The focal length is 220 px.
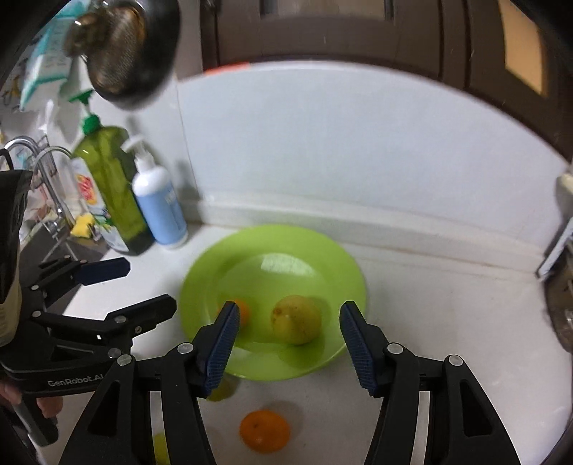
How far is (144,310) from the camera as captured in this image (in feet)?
0.361

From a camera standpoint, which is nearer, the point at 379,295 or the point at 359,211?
the point at 379,295

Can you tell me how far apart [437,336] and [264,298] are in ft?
0.718

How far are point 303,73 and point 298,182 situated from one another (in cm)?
15.0

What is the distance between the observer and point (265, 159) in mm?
285

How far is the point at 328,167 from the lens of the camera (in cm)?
27.3

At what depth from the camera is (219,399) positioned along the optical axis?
0.170 m

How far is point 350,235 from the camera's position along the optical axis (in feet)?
1.045

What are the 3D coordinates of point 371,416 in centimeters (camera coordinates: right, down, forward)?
(7.8, 16.2, 15.3)

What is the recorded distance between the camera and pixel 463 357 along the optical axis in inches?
7.03

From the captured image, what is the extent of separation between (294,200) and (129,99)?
1.064ft

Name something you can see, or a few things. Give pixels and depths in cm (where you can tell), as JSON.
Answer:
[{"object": "green plate", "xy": [279, 242], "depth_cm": 31.3}, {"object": "green dish-soap bottle", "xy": [111, 185], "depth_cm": 23.2}, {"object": "small orange fruit", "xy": [243, 311]}, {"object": "yellow-green fruit", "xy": [297, 318], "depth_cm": 18.6}, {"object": "white-and-blue pump bottle", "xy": [159, 208], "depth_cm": 27.0}]

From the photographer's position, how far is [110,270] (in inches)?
5.89

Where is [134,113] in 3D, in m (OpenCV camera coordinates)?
(-0.265, -0.227, 0.255)

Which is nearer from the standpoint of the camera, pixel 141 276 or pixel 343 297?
pixel 343 297

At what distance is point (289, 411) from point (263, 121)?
325 millimetres

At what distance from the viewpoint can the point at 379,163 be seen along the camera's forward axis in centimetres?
25.0

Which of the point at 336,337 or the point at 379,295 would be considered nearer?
the point at 336,337
